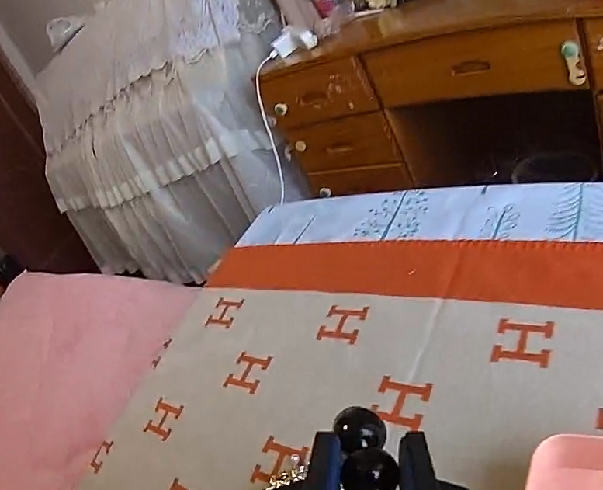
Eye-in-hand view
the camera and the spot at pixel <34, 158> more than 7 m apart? Nope.
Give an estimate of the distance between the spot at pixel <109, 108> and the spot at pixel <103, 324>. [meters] About 0.99 m.
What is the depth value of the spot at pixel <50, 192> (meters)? About 3.12 m.
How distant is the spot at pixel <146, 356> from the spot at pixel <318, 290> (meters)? About 0.48 m.
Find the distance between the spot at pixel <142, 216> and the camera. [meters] About 1.82 m.
